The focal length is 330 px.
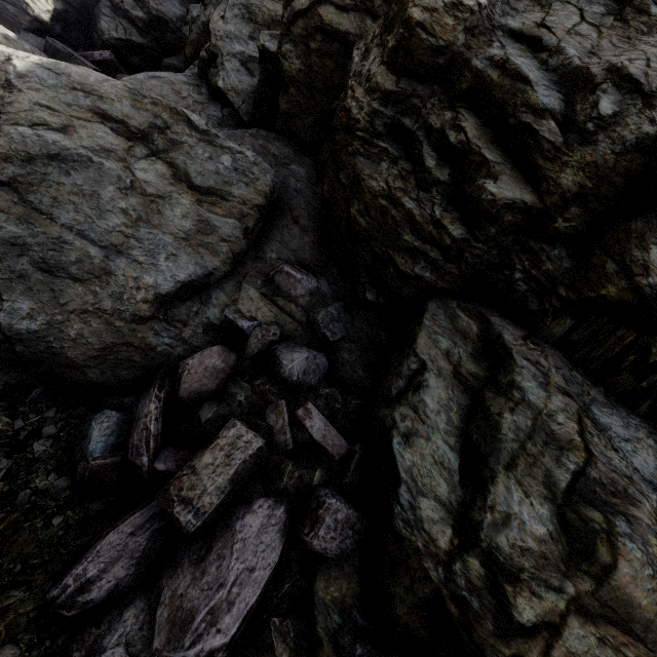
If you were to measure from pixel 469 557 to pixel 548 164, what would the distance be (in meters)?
3.49

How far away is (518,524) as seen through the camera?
2.24 meters

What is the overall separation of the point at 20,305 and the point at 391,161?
4.50 m

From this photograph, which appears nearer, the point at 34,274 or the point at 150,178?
the point at 34,274

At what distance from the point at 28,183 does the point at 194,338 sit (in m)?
2.41

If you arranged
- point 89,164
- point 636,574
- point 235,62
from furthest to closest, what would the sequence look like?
point 235,62
point 89,164
point 636,574

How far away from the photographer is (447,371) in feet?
10.6

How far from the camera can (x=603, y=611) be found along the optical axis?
206 centimetres

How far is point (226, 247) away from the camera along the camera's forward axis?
457cm

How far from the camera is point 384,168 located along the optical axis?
3943 mm

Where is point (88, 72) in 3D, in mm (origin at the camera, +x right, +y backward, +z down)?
(-2860, -3920, -3056)

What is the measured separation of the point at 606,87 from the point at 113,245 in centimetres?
528

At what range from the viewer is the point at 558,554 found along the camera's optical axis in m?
2.21

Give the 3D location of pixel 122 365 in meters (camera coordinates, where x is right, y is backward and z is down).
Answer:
(-2.50, -3.98, 0.45)

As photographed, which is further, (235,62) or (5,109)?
(235,62)

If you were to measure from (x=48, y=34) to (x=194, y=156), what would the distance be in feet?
32.2

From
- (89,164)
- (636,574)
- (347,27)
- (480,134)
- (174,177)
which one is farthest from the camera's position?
(347,27)

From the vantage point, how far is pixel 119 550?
9.80 feet

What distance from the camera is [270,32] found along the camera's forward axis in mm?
6188

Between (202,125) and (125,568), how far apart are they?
16.8ft

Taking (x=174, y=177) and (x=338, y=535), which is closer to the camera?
(x=338, y=535)

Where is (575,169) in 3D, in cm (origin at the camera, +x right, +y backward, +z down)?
(235, -312, -151)

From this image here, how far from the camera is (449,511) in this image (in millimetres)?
2506
